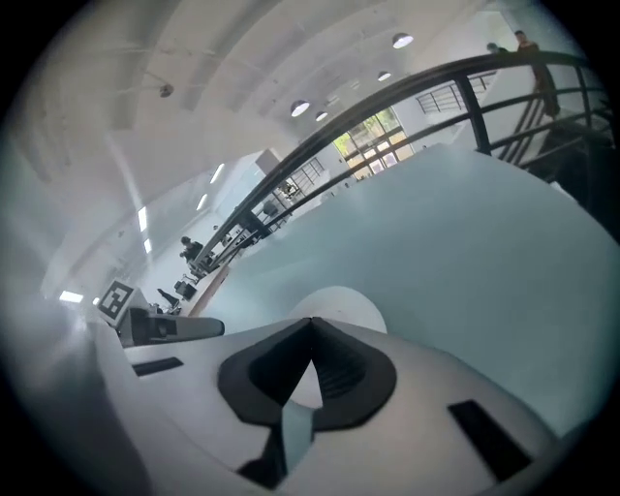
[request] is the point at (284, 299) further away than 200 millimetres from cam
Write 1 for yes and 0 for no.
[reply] 1
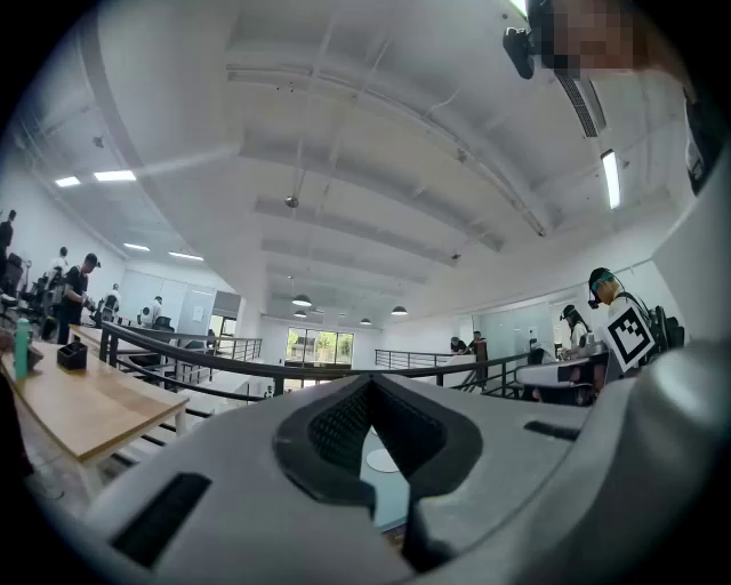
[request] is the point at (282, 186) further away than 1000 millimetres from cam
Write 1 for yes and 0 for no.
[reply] 1
